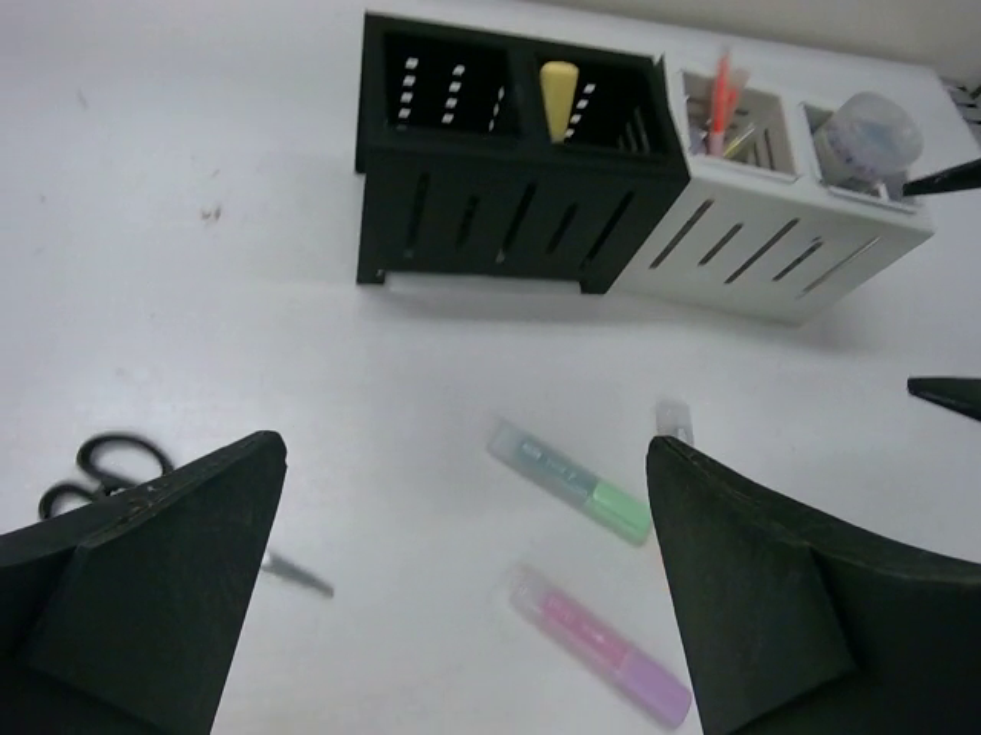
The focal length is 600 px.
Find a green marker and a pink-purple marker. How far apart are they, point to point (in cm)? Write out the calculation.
Green marker: pixel (610, 506), depth ≈ 37.3 cm
Pink-purple marker: pixel (540, 601), depth ≈ 34.7 cm
Offset across the image ≈ 6.8 cm
Depth offset = 37.3 - 34.7 = 2.6 cm
Straight-line distance = √(offset across the image² + depth offset²) = √(6.8² + 2.6²) = 7.3 cm
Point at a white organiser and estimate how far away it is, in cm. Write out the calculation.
Position in the image: (761, 241)
Edges: (759, 316), (810, 98)
Span in the image = √((810 - 759)² + (316 - 98)²) = 224 px
Actual span ≈ 15.9 cm
Distance from the camera = focal length · actual span / span in the image = 600 · 15.9 / 224 = 42.6 cm
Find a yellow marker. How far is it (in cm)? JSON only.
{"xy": [560, 75], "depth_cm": 36.1}
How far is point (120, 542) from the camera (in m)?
0.083
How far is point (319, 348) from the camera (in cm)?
38.7
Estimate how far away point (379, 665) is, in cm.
31.8
